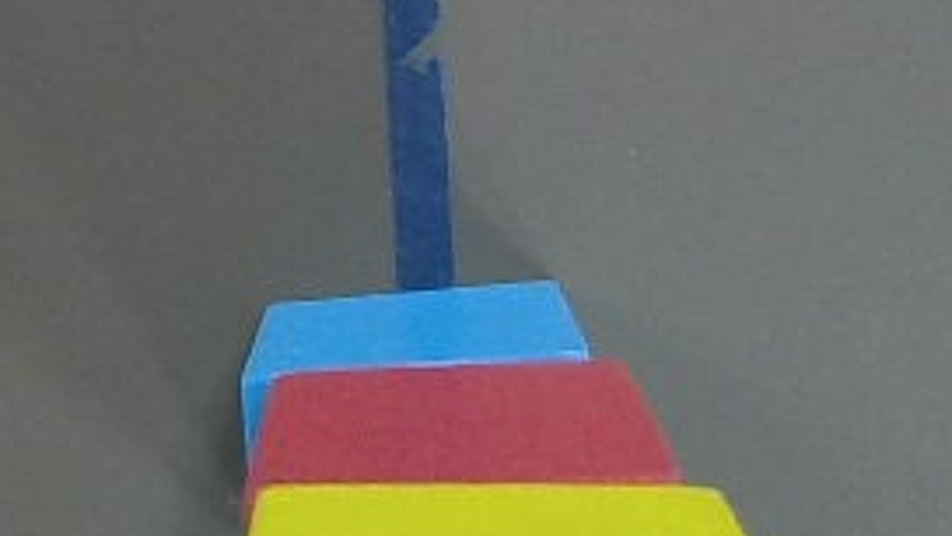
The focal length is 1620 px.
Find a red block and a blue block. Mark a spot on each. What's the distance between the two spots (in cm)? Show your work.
Red block: at (519, 422), depth ≈ 20.7 cm
Blue block: at (470, 324), depth ≈ 25.2 cm
Offset in the image plane ≈ 0.6 cm
Depth offset = 25.2 - 20.7 = 4.5 cm
Total distance = √(offset in the image plane² + depth offset²) = √(0.6² + 4.5²) = 4.5 cm
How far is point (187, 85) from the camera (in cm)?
27.6
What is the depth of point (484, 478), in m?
0.190
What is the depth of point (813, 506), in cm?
28.2
